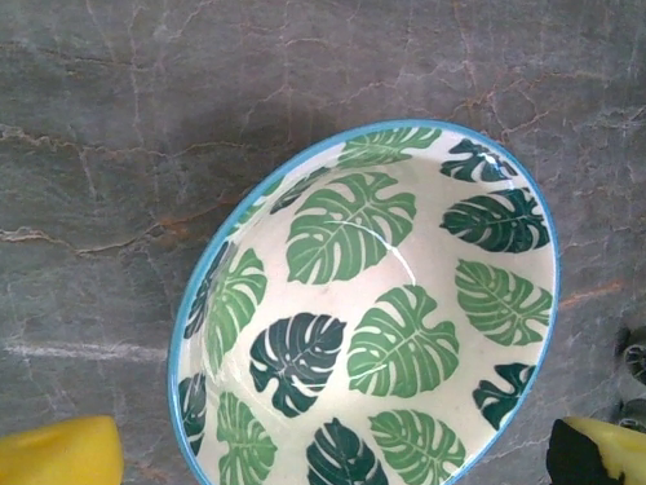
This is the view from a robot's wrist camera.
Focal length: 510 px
> Please estimate how far pixel (264, 135) lies from the leaf-print bowl at (368, 334).
1: 0.08 m
2: 0.18 m
3: 0.39 m
4: 0.86 m
1
> Which of these two is further from the camera: the leaf-print bowl at (368, 334), pixel (80, 177)?
1: pixel (80, 177)
2: the leaf-print bowl at (368, 334)
2
> What's the camera's distance to pixel (644, 44)?
1: 0.42 m
2: 0.23 m
3: 0.79 m
4: 1.47 m
2
> Under 0.2 m from the camera, pixel (56, 356)?
1: Yes
2: No
1
> At what distance from the camera does pixel (366, 336) appear?
1: 0.02 m
2: 0.09 m
3: 0.05 m
4: 0.19 m
4
> Please compute the straight-line distance between pixel (644, 44) and pixel (593, 250).
1: 0.03 m
2: 0.05 m
3: 0.10 m
3
> Give me the range from the camera to pixel (203, 369).
1: 0.07 m
2: 0.04 m
3: 0.13 m
3
> At what distance from the camera does pixel (264, 135) appear?
1: 0.29 m
2: 0.16 m
3: 0.05 m
4: 0.09 m
2
